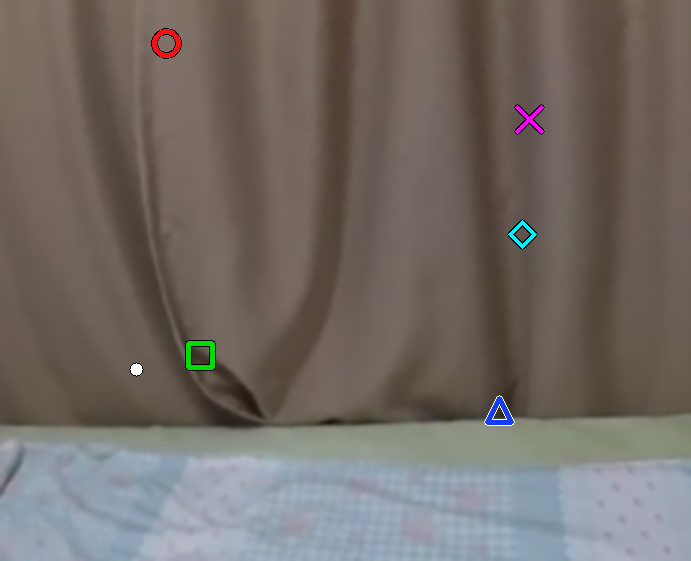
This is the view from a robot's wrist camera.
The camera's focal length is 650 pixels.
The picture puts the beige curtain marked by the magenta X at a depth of ninety-seven centimetres.
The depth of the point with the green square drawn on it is one hundred seventeen centimetres.
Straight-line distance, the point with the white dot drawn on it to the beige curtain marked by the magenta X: eighty-six centimetres.
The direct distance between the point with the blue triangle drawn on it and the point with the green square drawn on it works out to fifty-five centimetres.
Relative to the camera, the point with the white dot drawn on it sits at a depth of one hundred twenty-five centimetres.
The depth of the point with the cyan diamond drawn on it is one hundred two centimetres.
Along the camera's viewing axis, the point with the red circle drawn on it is one hundred five centimetres out.
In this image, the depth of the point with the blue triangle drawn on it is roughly one hundred nine centimetres.
